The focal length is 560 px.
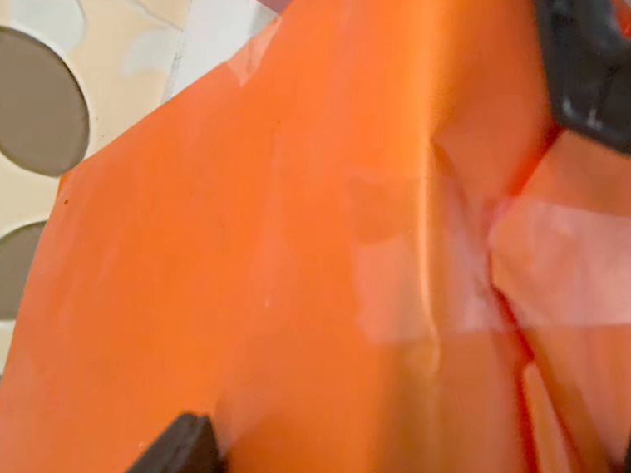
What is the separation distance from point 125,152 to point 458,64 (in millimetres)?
153

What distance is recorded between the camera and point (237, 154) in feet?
0.46

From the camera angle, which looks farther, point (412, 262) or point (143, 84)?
point (143, 84)

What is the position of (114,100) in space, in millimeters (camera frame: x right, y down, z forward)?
(-170, -115, 518)

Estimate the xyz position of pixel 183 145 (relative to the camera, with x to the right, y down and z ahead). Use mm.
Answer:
(-37, -26, 170)

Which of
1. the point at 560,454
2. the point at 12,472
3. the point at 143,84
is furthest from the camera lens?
the point at 143,84

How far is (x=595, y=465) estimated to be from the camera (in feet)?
0.25

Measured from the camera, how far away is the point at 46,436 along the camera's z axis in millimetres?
191

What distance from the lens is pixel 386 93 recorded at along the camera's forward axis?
0.294 ft

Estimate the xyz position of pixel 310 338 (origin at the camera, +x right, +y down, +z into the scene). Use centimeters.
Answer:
(0.0, 1.4, 9.0)

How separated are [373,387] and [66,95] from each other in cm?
48.9

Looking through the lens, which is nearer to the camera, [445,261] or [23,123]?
[445,261]

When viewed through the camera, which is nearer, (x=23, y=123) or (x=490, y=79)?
(x=490, y=79)

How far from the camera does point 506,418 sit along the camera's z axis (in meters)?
0.07

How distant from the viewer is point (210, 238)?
138 millimetres

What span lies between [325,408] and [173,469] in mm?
23

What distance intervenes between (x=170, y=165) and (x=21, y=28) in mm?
389

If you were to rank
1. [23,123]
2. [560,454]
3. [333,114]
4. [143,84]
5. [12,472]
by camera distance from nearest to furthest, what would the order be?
[560,454], [333,114], [12,472], [23,123], [143,84]

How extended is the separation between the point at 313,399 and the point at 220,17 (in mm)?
400

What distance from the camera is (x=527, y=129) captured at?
0.277 feet

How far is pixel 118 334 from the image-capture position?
0.540 ft

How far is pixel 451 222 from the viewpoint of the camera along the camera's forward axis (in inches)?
2.98

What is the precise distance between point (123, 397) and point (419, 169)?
10.2 cm
